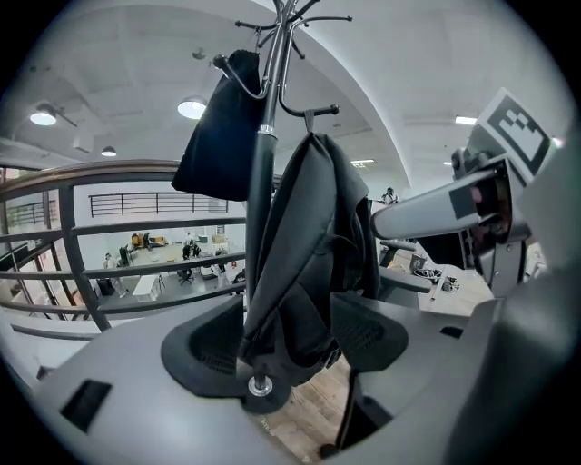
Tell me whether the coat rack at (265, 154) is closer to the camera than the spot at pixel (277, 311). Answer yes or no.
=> no
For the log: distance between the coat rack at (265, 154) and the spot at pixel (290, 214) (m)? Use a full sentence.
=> The coat rack at (265, 154) and the spot at pixel (290, 214) sit about 0.126 m from each other.
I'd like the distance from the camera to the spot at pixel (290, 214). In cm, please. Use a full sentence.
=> The distance from the camera to the spot at pixel (290, 214) is 17.1 cm.
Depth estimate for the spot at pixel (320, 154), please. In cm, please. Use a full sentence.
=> The distance from the camera to the spot at pixel (320, 154) is 17.3 cm.
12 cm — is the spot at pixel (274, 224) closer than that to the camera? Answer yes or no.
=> no
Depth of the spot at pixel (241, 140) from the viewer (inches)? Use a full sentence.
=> The distance from the camera to the spot at pixel (241, 140) is 8.2 in.
